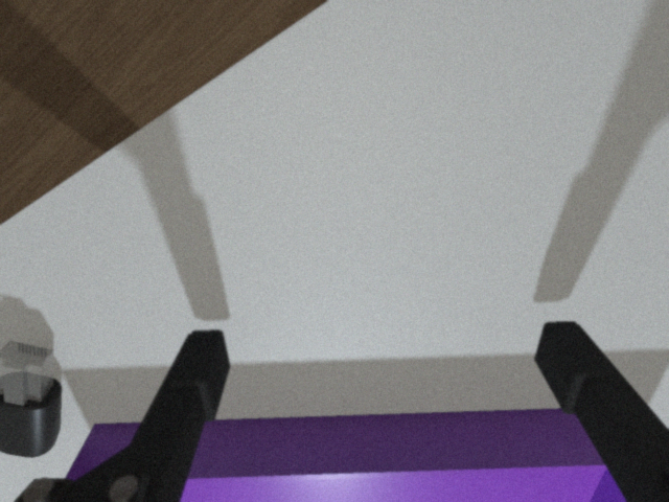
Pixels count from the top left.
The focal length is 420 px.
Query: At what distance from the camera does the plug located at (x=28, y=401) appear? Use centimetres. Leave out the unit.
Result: 12.2
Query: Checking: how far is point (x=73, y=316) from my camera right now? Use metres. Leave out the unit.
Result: 0.119
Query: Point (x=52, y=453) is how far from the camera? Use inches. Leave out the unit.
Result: 5.9
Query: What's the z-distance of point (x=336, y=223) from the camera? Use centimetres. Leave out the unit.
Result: 10.5
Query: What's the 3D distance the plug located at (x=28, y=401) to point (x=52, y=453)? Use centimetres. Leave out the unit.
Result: 4.1
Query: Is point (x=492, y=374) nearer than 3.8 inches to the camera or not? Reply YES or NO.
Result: NO
